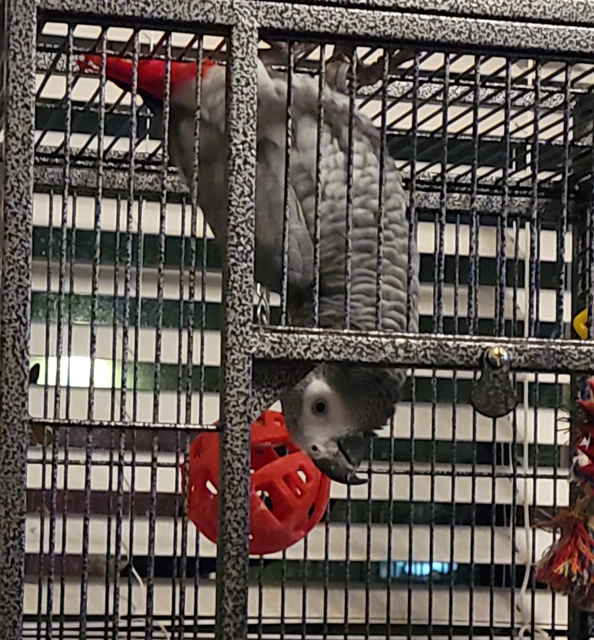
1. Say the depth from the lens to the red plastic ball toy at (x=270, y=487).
1181mm
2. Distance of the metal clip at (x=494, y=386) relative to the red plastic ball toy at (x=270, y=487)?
316mm
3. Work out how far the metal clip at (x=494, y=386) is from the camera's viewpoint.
902mm
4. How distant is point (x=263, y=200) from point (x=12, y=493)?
298mm
